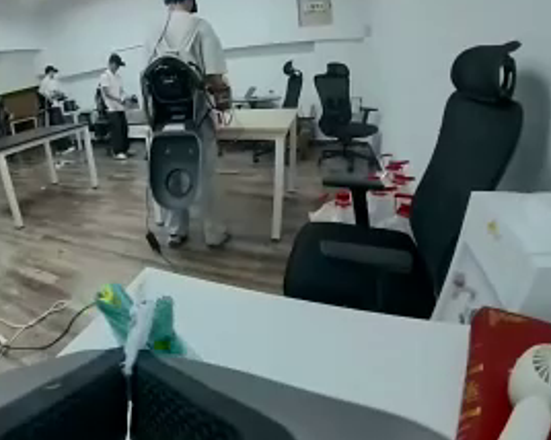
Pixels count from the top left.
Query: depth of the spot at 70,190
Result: Roughly 3.09 metres
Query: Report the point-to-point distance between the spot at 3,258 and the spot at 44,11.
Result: Roughly 5.60 metres
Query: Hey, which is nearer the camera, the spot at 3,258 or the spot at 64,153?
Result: The spot at 3,258
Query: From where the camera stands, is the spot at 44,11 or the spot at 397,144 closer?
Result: The spot at 397,144
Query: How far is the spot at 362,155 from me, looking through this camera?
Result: Roughly 4.32 metres
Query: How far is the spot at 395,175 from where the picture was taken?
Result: Roughly 2.02 metres
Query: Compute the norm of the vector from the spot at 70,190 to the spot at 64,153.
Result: Roughly 2.02 metres
